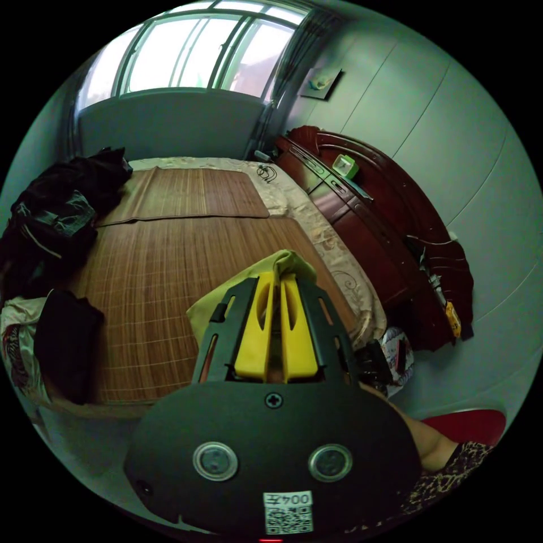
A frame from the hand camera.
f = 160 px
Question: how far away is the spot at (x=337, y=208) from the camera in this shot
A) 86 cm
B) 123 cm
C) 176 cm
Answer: B)

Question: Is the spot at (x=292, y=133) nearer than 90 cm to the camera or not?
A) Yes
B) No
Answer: B)

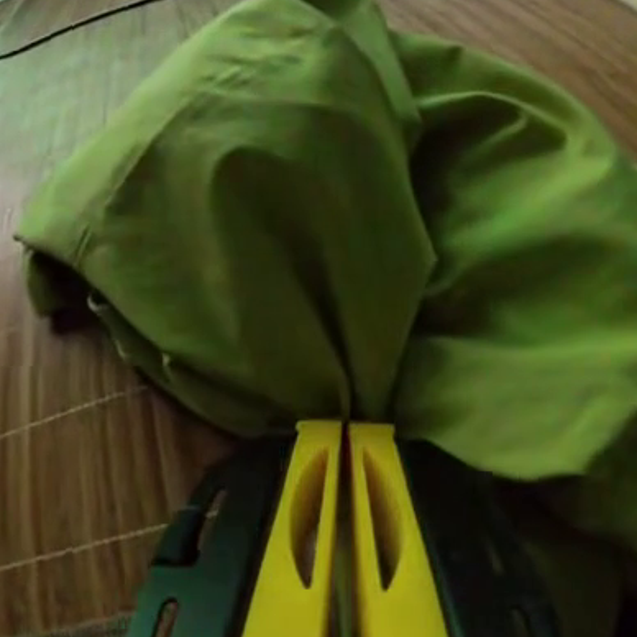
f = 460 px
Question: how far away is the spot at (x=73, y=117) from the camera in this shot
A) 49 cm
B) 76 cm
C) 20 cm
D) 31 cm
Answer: A)

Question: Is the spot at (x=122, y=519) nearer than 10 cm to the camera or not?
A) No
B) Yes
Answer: A)

